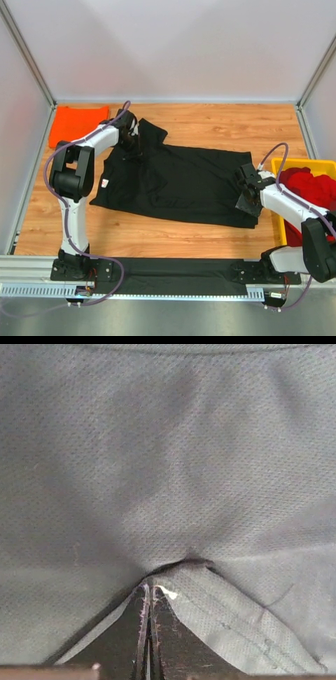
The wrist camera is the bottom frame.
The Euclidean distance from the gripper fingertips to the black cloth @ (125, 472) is 5 cm.
